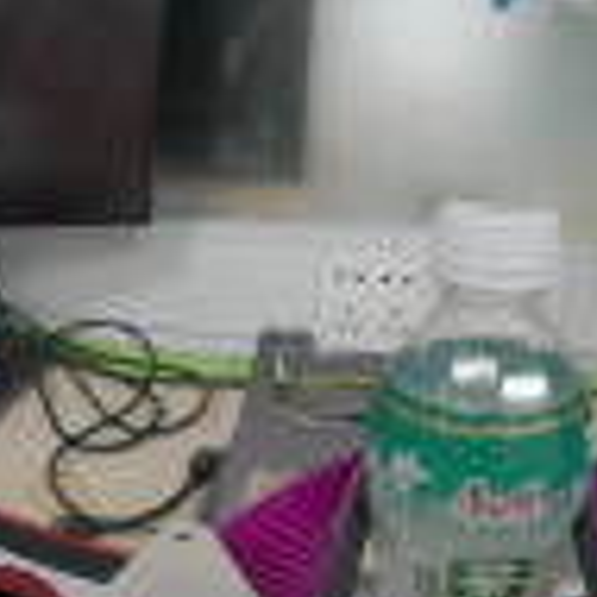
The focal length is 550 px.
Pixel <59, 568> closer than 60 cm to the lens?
yep
